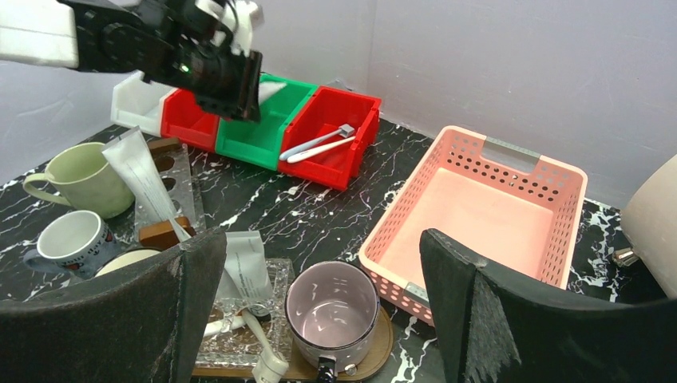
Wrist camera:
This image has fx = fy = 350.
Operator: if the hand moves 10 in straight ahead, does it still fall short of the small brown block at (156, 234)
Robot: no
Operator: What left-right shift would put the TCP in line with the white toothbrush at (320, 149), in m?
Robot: 0.018 m left
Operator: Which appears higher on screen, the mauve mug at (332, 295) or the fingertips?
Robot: the fingertips
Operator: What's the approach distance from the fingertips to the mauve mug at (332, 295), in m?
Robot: 0.079 m
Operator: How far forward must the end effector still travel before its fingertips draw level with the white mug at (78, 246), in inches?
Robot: 5.8 in
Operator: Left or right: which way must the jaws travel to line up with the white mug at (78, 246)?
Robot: left
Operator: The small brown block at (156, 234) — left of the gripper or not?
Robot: yes
